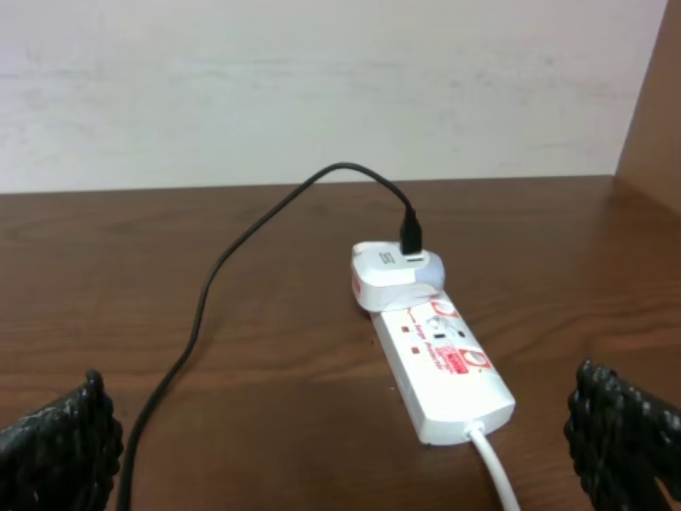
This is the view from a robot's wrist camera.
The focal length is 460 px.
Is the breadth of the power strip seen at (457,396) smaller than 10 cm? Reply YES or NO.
YES
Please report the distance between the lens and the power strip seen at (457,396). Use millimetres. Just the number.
287
